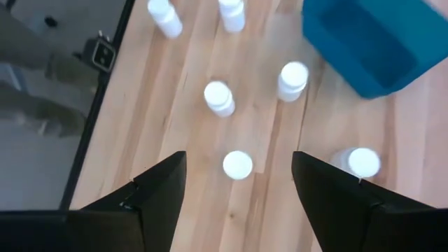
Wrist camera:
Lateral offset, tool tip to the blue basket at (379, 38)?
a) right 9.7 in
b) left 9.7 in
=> a
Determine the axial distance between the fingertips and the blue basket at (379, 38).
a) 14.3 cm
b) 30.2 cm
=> b
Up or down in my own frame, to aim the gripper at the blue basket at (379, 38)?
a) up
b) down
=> a
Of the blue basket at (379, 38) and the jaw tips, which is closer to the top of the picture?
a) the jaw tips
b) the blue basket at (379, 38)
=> b
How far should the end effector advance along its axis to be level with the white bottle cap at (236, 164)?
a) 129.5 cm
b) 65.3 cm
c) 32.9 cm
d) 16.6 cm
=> d
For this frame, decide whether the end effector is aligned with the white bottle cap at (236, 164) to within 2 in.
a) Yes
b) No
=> b
